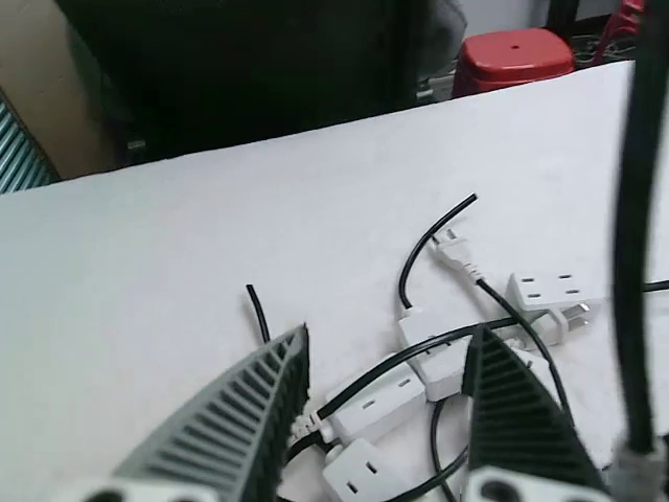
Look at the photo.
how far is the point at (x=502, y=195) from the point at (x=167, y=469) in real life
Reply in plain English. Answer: The estimated distance from the point at (x=502, y=195) to the point at (x=167, y=469) is 28.4 centimeters.
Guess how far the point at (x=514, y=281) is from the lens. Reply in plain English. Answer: Along the camera's viewing axis, the point at (x=514, y=281) is 27.0 centimeters out.
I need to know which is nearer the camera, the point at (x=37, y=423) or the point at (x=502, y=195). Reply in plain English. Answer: The nearer to the camera, of the point at (x=37, y=423) and the point at (x=502, y=195), is the point at (x=37, y=423).
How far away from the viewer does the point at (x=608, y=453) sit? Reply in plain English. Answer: The point at (x=608, y=453) has a depth from the camera of 21.0 centimeters.
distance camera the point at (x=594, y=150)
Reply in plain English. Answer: Relative to the camera, the point at (x=594, y=150) sits at a depth of 33.6 centimeters.
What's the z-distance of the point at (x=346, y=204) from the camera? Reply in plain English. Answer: The camera sees the point at (x=346, y=204) at a depth of 32.3 centimeters.
